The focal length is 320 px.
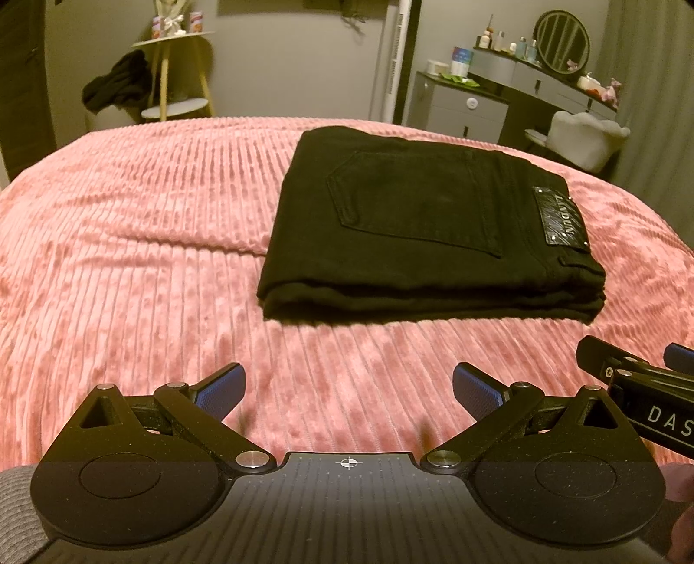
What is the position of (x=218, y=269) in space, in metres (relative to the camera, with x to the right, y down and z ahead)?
(-0.104, -0.020, 0.255)

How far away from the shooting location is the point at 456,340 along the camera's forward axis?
0.235 m

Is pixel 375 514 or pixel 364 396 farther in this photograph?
pixel 364 396

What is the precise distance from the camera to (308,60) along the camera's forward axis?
1.720m

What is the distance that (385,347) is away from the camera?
223 mm

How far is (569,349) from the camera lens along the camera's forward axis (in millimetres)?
240

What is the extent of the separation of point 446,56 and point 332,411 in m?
2.207

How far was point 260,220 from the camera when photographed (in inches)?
12.05

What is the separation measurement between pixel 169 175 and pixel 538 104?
79.29 inches

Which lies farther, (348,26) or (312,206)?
(348,26)

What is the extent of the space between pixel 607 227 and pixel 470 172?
0.398 metres

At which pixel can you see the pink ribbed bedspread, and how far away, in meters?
[130, 243], 0.266 meters

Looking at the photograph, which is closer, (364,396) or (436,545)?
(436,545)

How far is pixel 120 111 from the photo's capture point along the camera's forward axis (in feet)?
4.868

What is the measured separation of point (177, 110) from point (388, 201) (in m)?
1.963

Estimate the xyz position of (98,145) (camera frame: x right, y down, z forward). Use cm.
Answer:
(-47.0, -28.2, 44.3)

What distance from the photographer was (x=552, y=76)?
1.288m

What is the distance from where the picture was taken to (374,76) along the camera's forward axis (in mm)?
1807
